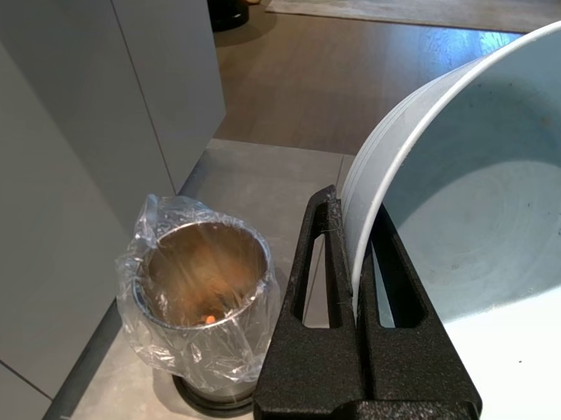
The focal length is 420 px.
Tell me the distance from the viewpoint to the spot at pixel (26, 287).
A) 83.4 cm
B) 59.5 cm
B
Length of the straight line joining the trash bin seen at (199, 293) and the spot at pixel (359, 97)?
A) 283.8 cm
B) 165.6 cm
C) 486.4 cm
D) 96.6 cm
D
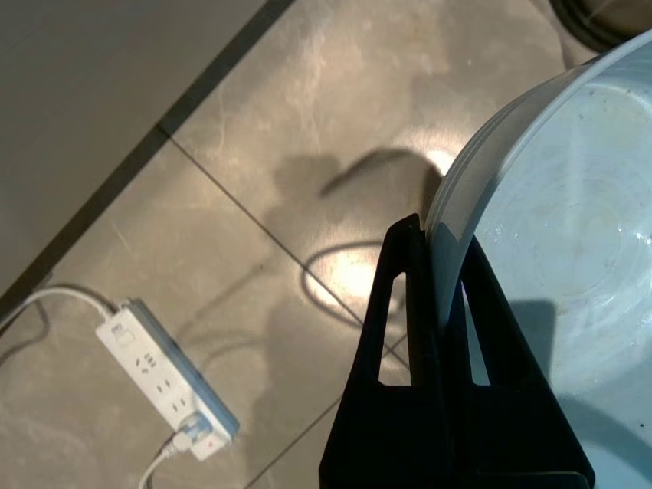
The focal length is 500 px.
Tell me the distance from the viewpoint to the spot at pixel (76, 228).
A) 132.8 cm
B) 66.0 cm
C) 32.8 cm
D) 267.3 cm
B
Length of the straight line joining the white power strip seen at (167, 379) and the spot at pixel (296, 39)?
A) 43.8 cm
B) 83.6 cm
C) 303.8 cm
D) 159.3 cm
A
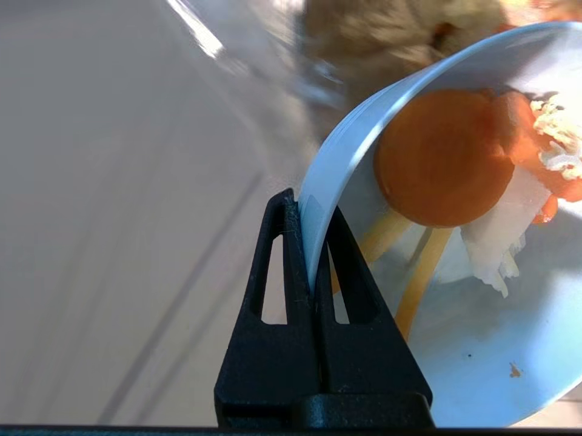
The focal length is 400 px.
Tell me the distance from the viewpoint to the dish seen at (485, 339).
A) 87.6 cm
B) 52.9 cm
C) 31.9 cm
D) 19.3 cm
D
Length of the straight line joining the dish seen at (485, 339) and the spot at pixel (127, 94)?
A) 56.1 cm
B) 28.2 cm
B
